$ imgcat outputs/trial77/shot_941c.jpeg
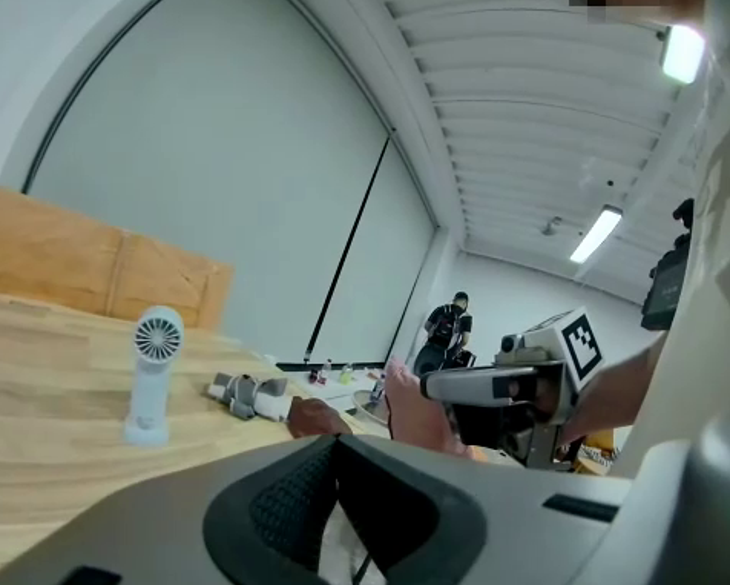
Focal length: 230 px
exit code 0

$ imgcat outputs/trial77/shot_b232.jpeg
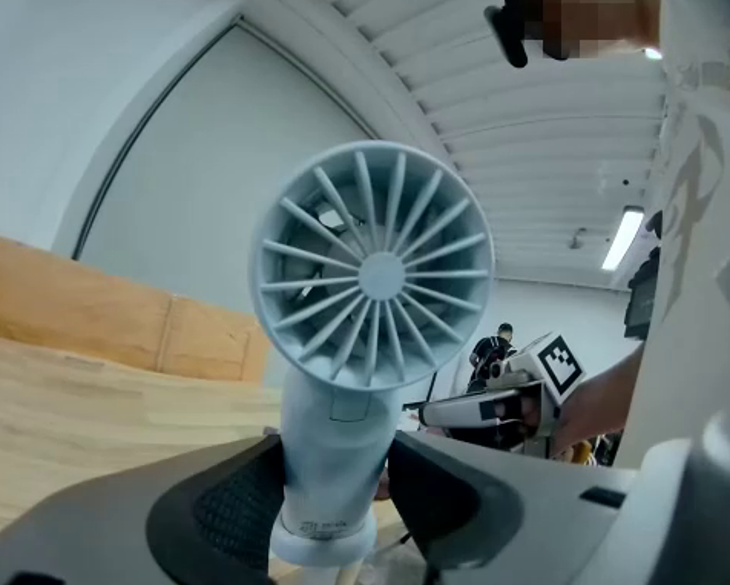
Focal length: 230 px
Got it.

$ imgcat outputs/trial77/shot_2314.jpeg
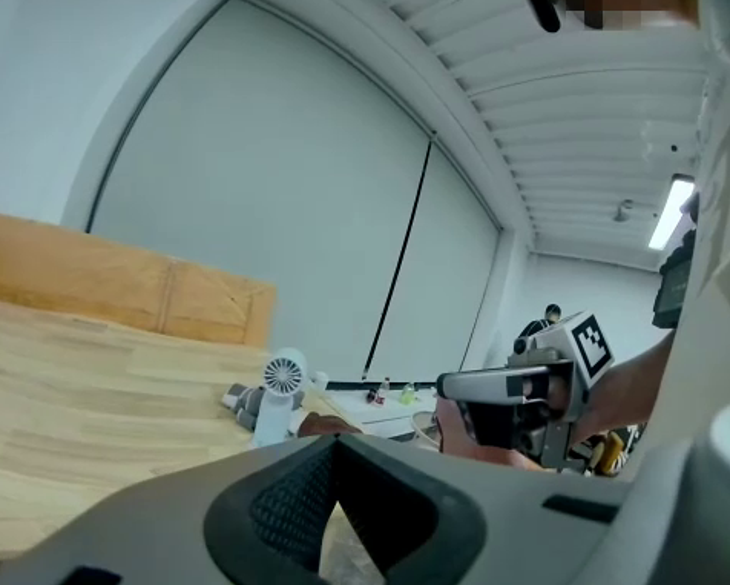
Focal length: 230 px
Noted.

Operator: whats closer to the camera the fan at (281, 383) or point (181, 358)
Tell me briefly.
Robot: the fan at (281, 383)
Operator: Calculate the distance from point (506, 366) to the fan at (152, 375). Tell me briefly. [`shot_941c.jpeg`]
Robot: Estimated: 40cm.
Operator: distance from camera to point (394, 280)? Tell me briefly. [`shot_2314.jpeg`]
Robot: Roughly 176cm.
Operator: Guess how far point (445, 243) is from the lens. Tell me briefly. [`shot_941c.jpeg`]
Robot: Estimated at 341cm.
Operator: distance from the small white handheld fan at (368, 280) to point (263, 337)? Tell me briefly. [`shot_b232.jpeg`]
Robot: I get 95cm.
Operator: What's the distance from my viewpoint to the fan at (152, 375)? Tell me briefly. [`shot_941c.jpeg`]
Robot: Maybe 19cm.
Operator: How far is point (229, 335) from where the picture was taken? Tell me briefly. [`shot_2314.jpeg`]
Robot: About 79cm.
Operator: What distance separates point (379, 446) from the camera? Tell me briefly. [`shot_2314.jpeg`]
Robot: About 9cm from the camera.
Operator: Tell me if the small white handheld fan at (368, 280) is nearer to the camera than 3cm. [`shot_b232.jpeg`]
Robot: no
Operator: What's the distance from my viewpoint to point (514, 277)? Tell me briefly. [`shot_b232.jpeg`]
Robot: It's 373cm away.
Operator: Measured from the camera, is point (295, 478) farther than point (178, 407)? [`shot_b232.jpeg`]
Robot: no
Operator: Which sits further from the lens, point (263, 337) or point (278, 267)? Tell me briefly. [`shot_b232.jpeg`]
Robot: Probably point (263, 337).
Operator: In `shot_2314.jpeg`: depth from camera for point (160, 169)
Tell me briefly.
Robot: 73cm or so.
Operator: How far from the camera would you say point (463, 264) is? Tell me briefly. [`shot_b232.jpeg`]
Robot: 7cm, roughly.
